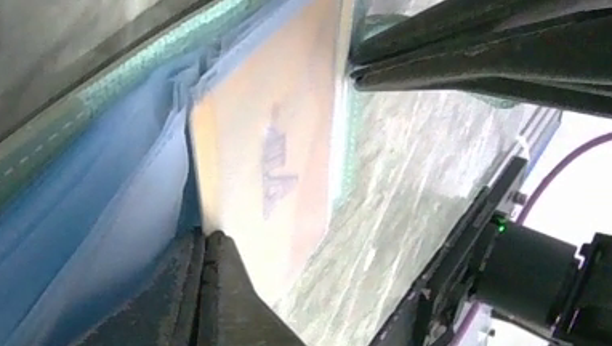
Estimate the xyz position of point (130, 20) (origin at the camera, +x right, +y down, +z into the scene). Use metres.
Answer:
(-0.031, -0.026, 0.117)

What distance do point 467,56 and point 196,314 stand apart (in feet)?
0.330

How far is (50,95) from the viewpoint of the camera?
10.7 centimetres

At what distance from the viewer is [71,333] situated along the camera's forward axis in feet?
0.388

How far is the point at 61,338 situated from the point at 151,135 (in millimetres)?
39

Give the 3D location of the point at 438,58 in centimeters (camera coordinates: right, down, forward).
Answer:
(3.2, -2.8, 17.4)

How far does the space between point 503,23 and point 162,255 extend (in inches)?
3.66

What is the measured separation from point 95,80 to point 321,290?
0.545ft

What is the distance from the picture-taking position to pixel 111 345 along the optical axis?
0.275 feet

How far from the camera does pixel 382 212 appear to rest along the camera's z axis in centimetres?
29.7

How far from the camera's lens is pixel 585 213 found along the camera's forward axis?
0.774 meters

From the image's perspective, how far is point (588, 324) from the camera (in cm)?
45.0

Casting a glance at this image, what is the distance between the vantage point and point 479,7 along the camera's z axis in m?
0.161

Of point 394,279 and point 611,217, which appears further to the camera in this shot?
point 611,217

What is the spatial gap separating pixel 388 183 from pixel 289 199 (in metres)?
0.111

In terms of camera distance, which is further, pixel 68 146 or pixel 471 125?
pixel 471 125

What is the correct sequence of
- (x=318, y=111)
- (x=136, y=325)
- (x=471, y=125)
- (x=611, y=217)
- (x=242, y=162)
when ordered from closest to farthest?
1. (x=136, y=325)
2. (x=242, y=162)
3. (x=318, y=111)
4. (x=471, y=125)
5. (x=611, y=217)

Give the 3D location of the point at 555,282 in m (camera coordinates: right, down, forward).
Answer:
(0.161, 0.072, 0.470)

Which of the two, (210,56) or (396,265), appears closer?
(210,56)

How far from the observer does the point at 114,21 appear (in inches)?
4.48

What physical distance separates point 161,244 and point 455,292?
0.363 m

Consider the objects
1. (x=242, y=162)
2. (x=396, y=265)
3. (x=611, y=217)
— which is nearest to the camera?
(x=242, y=162)

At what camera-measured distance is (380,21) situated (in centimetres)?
21.1
